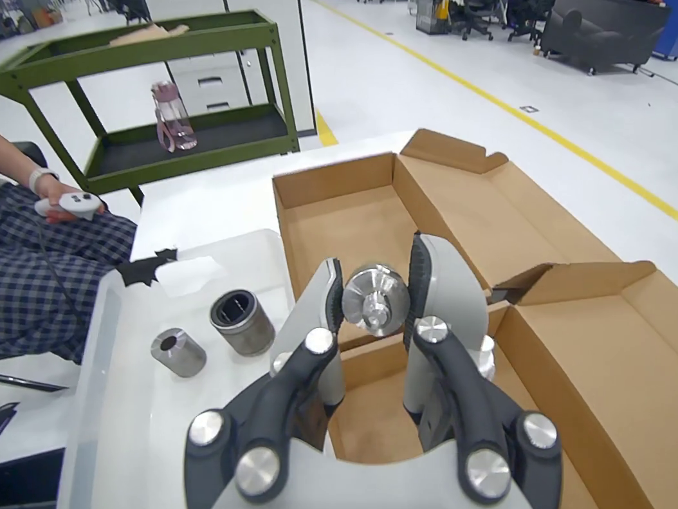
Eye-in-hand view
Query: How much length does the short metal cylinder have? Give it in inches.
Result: 2.4 inches
